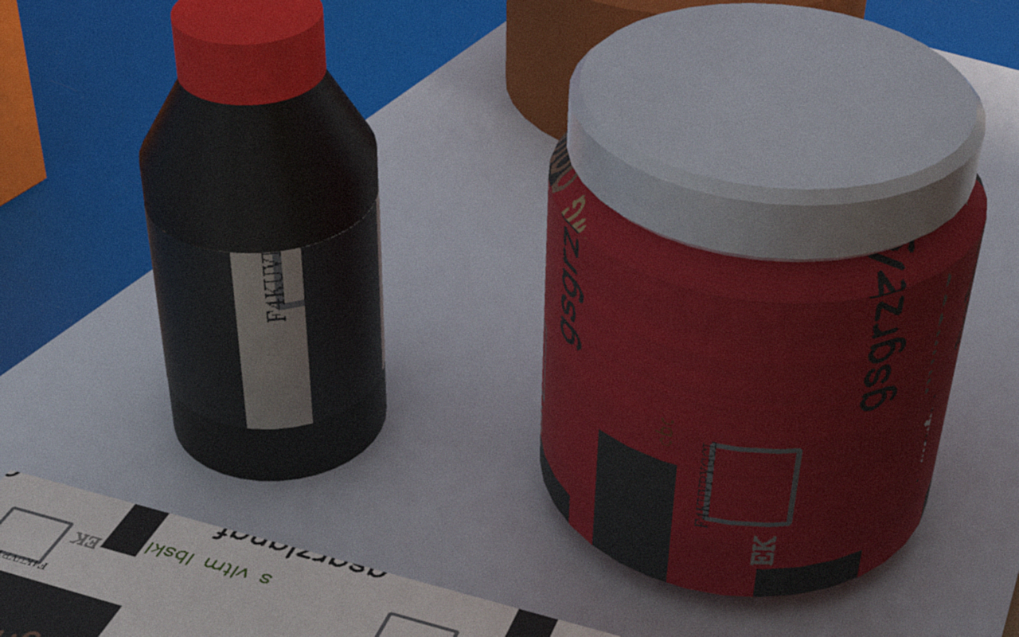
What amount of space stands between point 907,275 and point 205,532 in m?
0.142

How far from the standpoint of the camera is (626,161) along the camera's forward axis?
0.299m

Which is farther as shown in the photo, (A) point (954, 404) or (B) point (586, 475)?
(A) point (954, 404)

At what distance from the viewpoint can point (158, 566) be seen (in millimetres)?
319

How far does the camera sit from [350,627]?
1.008 feet

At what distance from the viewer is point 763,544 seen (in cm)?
32.9

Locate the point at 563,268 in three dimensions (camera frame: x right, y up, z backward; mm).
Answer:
(10, 10, -324)

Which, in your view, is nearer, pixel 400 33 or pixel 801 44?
pixel 801 44

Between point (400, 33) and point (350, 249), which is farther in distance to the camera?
point (400, 33)

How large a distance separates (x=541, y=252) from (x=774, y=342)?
155 mm

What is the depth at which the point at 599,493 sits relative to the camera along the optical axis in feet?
1.114

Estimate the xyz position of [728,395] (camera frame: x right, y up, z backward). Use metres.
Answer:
(0.040, -0.014, -0.309)

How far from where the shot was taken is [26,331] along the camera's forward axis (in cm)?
147.0

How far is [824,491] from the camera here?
323 mm

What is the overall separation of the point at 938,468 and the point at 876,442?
6.5cm

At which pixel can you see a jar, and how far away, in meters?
(755, 293), 0.296 meters

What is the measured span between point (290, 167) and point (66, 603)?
9.4 centimetres

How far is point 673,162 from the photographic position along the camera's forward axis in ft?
0.967
